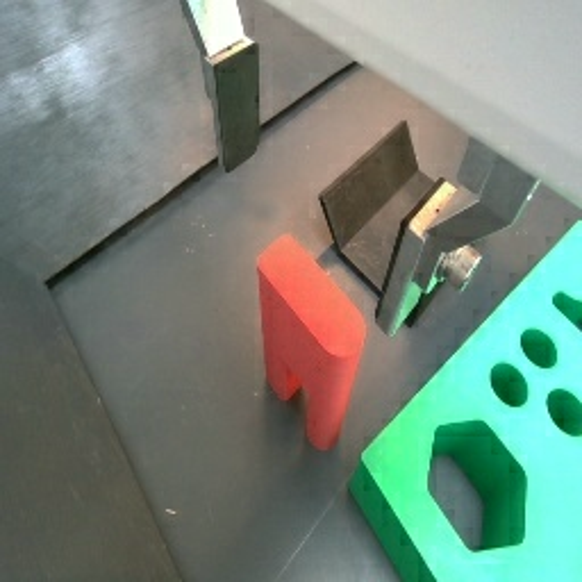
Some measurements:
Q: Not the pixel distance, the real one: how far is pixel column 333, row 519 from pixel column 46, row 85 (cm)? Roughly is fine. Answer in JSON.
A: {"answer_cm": 34}
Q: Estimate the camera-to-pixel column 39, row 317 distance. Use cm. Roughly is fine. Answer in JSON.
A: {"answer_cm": 27}
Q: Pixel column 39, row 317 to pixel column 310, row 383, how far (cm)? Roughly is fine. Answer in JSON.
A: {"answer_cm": 21}
